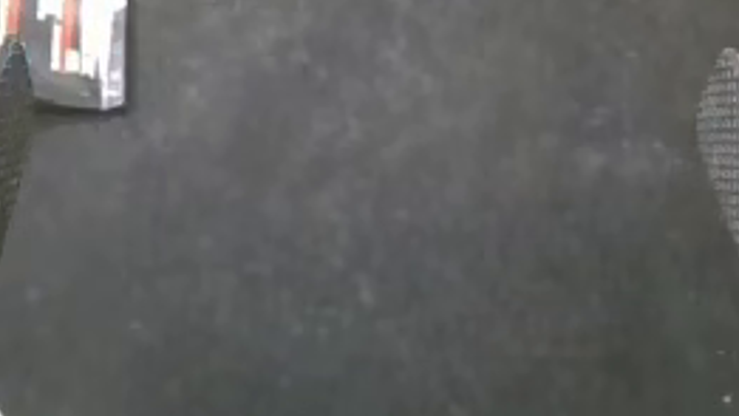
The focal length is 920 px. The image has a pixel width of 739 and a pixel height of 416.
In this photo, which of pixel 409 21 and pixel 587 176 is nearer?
pixel 587 176

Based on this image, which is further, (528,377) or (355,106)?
(355,106)

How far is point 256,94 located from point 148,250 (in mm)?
57

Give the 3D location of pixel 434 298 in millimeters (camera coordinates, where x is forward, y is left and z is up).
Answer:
(244, -16, -23)

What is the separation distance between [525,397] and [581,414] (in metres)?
0.014

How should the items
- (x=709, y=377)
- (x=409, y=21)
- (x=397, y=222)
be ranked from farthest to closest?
(x=409, y=21), (x=397, y=222), (x=709, y=377)

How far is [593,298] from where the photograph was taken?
240mm

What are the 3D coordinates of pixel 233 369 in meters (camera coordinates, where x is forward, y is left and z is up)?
(0.241, 0.036, -0.041)

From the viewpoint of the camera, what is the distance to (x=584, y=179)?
25.4 centimetres

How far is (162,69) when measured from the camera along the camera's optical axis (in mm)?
281

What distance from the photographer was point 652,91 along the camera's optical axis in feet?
0.863

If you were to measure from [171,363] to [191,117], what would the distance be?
0.074 meters

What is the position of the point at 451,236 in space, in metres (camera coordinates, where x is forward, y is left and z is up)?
(0.250, -0.021, -0.007)

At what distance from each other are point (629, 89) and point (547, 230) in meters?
0.050

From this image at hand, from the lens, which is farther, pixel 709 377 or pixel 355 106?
pixel 355 106

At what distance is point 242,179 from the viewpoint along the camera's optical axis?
262 millimetres

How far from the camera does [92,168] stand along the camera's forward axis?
26.8cm

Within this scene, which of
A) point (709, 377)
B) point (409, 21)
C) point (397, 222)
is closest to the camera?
point (709, 377)

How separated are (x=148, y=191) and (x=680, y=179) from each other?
14.7 cm

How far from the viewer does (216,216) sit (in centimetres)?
25.8

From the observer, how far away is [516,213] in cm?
25.2

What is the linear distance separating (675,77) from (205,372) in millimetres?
153

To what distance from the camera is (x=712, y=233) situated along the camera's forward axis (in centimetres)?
24.5
